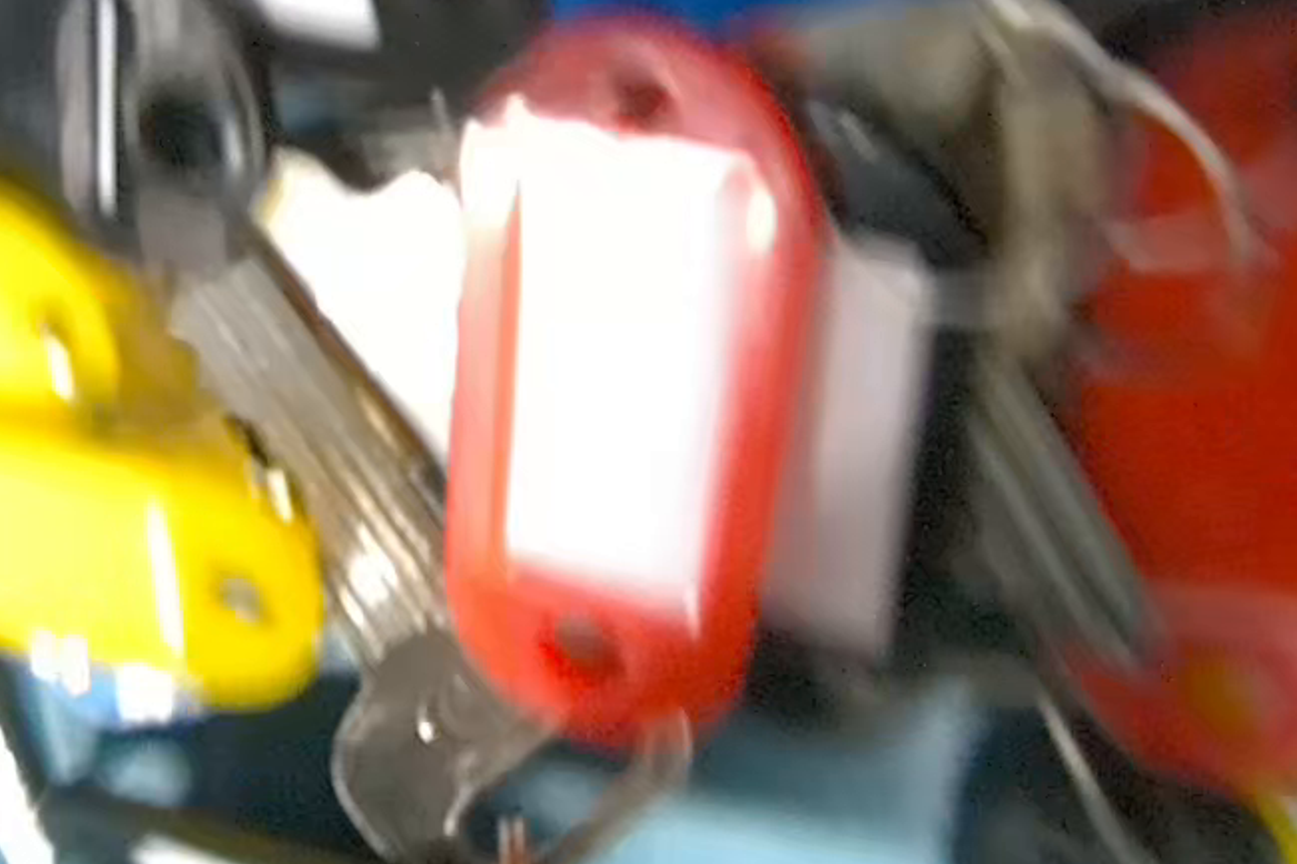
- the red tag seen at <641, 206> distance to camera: 0.08 metres
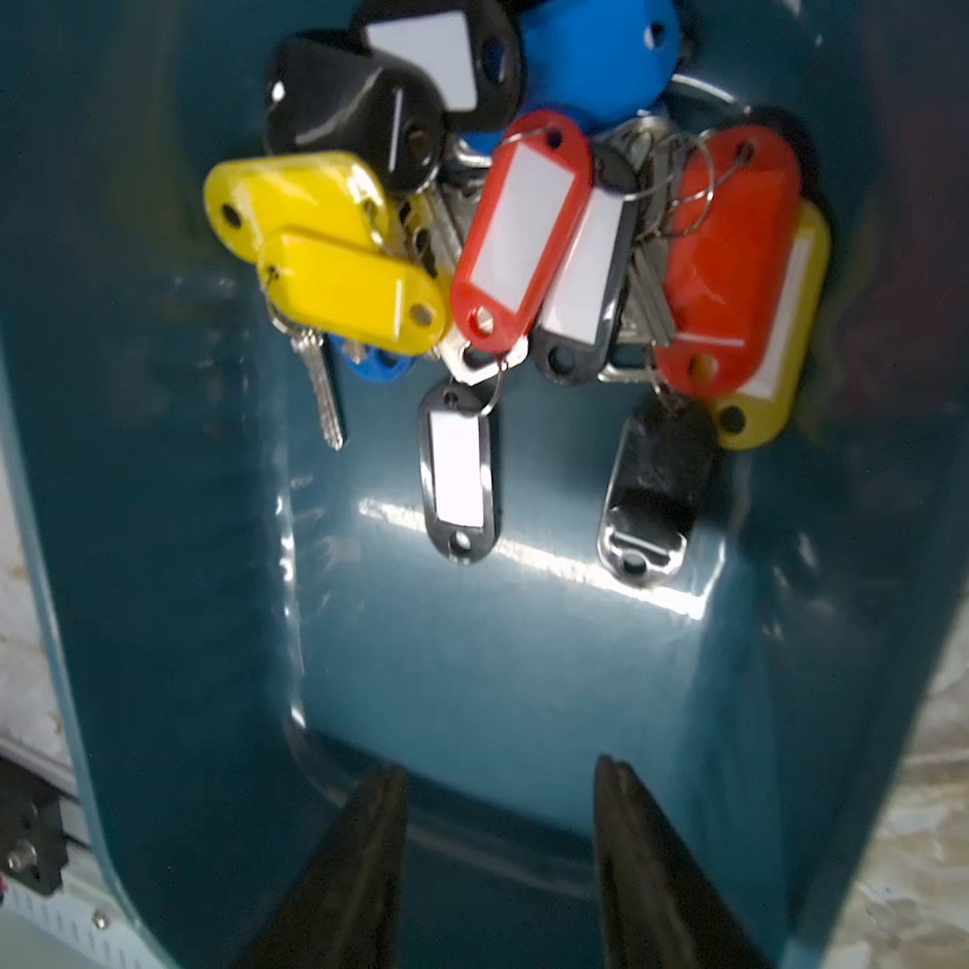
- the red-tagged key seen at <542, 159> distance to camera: 0.11 metres
